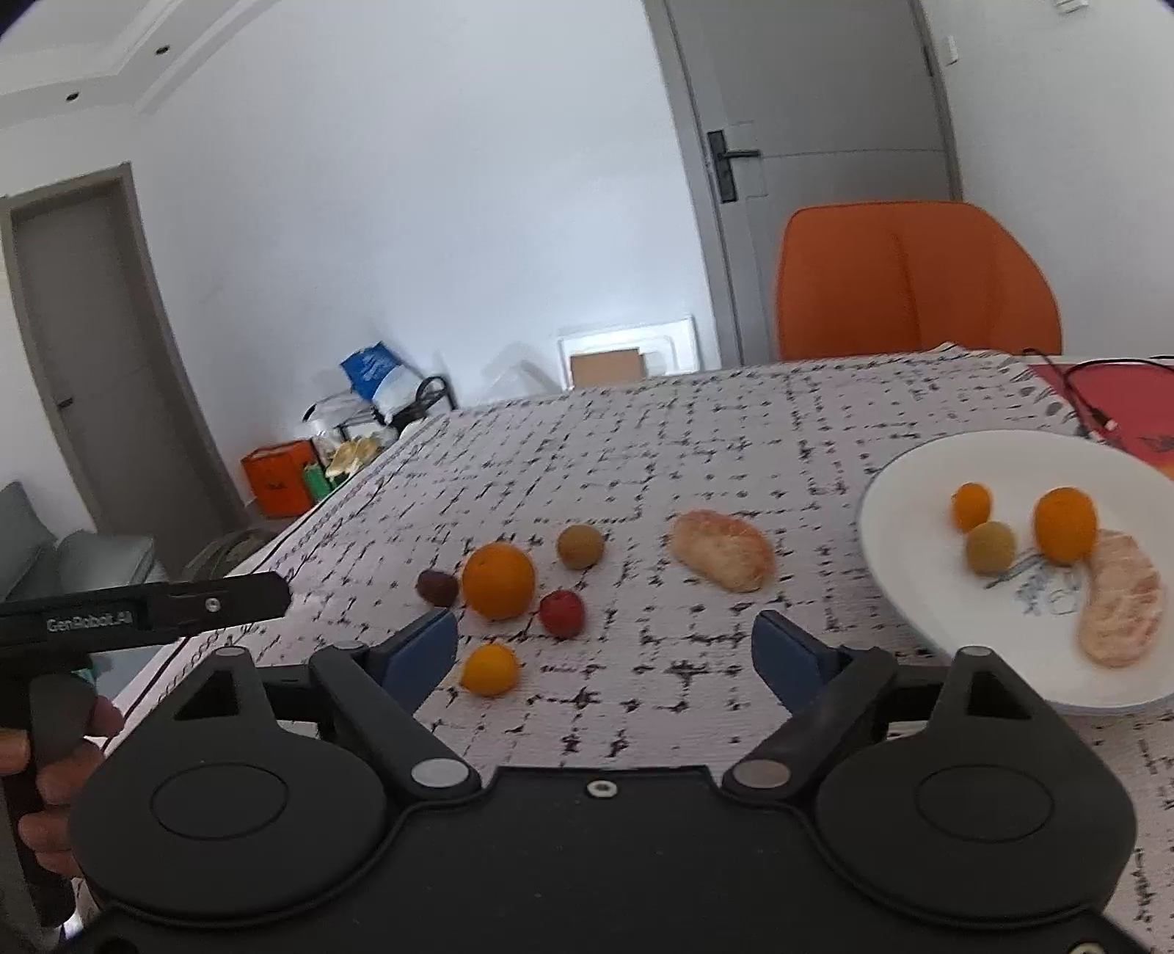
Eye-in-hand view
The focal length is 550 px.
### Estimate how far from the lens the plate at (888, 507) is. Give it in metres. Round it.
0.24

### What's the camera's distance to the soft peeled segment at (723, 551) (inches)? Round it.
11

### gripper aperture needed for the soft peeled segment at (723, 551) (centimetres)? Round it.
4

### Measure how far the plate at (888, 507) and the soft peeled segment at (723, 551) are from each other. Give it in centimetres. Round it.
9

